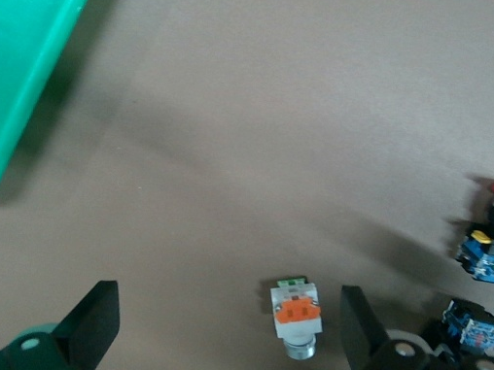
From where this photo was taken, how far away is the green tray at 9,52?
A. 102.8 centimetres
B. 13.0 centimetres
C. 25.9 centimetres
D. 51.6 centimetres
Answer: C.
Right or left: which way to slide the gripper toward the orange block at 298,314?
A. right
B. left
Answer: A.
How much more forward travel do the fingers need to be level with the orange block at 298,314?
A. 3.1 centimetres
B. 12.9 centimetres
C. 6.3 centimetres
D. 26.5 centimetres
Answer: B.
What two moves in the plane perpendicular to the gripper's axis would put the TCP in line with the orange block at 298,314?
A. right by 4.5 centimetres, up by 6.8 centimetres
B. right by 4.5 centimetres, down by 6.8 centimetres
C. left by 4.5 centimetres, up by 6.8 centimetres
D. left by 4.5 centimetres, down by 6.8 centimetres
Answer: B.
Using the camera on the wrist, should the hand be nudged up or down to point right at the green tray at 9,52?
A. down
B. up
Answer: B.
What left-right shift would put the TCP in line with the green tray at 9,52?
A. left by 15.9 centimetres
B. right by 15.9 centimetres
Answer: A.
